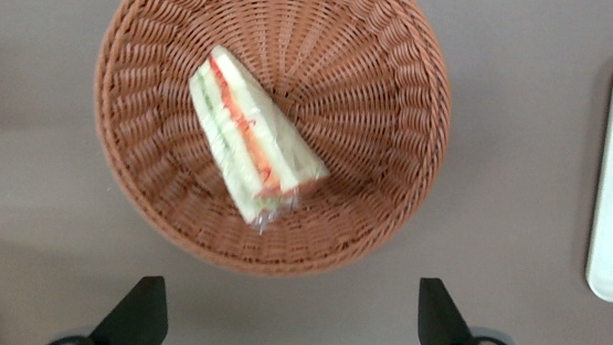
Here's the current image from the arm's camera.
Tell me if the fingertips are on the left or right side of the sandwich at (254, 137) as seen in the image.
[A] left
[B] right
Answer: B
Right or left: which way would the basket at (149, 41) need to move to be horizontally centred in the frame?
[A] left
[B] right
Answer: B
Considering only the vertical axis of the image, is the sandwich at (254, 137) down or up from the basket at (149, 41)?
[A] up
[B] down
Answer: B
